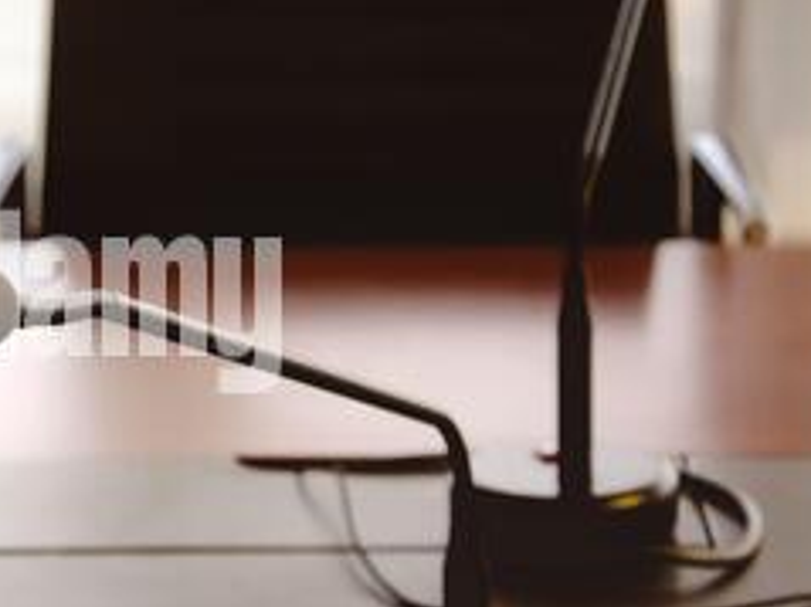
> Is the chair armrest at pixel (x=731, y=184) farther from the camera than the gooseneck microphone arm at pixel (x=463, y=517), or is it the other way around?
Farther: the chair armrest
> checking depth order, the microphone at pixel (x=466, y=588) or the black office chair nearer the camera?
The microphone sits closer.
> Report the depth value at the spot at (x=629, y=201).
Roughly 2.33 m from the viewpoint.
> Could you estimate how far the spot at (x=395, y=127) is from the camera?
Estimated at 2.35 m.
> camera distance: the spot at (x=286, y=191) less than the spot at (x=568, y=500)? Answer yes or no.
no
